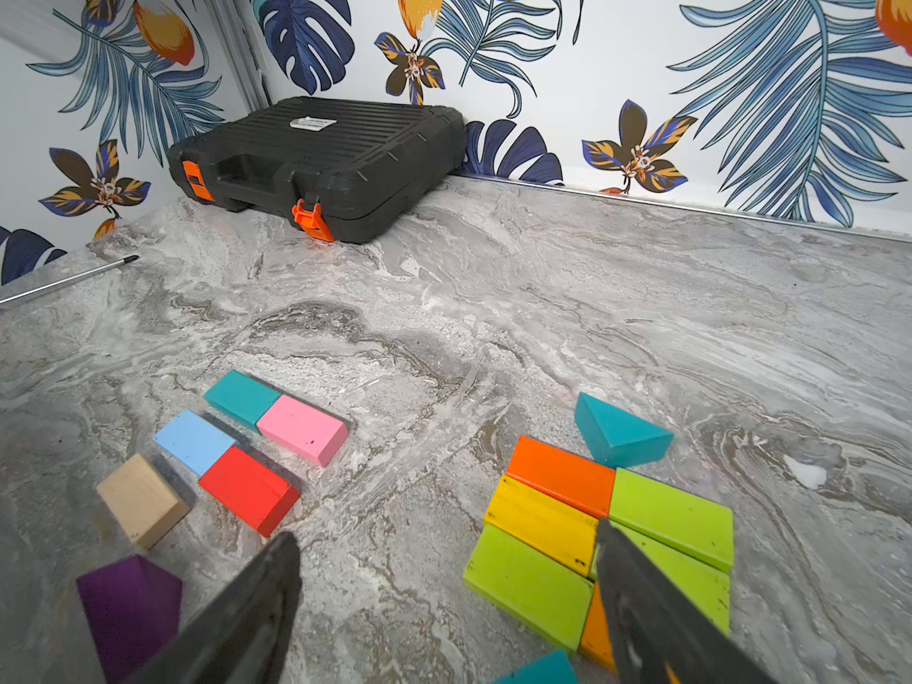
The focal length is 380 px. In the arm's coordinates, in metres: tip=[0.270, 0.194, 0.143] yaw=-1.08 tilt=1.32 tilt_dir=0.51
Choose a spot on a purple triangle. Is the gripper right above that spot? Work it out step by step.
Purple triangle: at (128, 610)
Spot straight below the gripper: (473, 674)
Gap right in the image ≈ -0.173 m
Gap up in the image ≈ 0.020 m
Image right, in the arm's axes = (cos(yaw), sin(yaw)) = (cos(-1.08), sin(-1.08)) = (0.471, -0.882)
Image up, in the arm's axes = (-sin(yaw), cos(yaw)) = (0.882, 0.471)
Move = gap right * image right + gap up * image up = -0.173 * (0.471, -0.882) + 0.020 * (0.882, 0.471) = (-0.064, 0.162) m
Target = tip + move = (0.270, 0.194) + (-0.064, 0.162) = (0.206, 0.356) m
Distance to move = sqrt((-0.064)^2 + 0.162^2) = 0.174 m
Lined up (within 0.02 m)? 0.174 >= 0.02, so no
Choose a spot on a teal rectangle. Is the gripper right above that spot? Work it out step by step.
Teal rectangle: at (241, 397)
Spot straight below the gripper: (473, 674)
Gap right in the image ≈ -0.173 m
Gap up in the image ≈ 0.155 m
Image right, in the arm's axes = (cos(yaw), sin(yaw)) = (cos(-1.08), sin(-1.08)) = (0.471, -0.882)
Image up, in the arm's axes = (-sin(yaw), cos(yaw)) = (0.882, 0.471)
Move = gap right * image right + gap up * image up = -0.173 * (0.471, -0.882) + 0.155 * (0.882, 0.471) = (0.055, 0.226) m
Target = tip + move = (0.270, 0.194) + (0.055, 0.226) = (0.325, 0.420) m
Distance to move = sqrt(0.055^2 + 0.226^2) = 0.233 m
Lined up (within 0.02 m)? 0.233 >= 0.02, so no
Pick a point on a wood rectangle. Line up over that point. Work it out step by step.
Wood rectangle: at (141, 501)
Spot straight below the gripper: (473, 674)
Gap right in the image ≈ -0.212 m
Gap up in the image ≈ 0.080 m
Image right, in the arm's axes = (cos(yaw), sin(yaw)) = (cos(-1.08), sin(-1.08)) = (0.471, -0.882)
Image up, in the arm's axes = (-sin(yaw), cos(yaw)) = (0.882, 0.471)
Move = gap right * image right + gap up * image up = -0.212 * (0.471, -0.882) + 0.080 * (0.882, 0.471) = (-0.029, 0.225) m
Target = tip + move = (0.270, 0.194) + (-0.029, 0.225) = (0.241, 0.419) m
Distance to move = sqrt((-0.029)^2 + 0.225^2) = 0.227 m
Lined up already (within 0.02 m)? 0.227 >= 0.02, so no
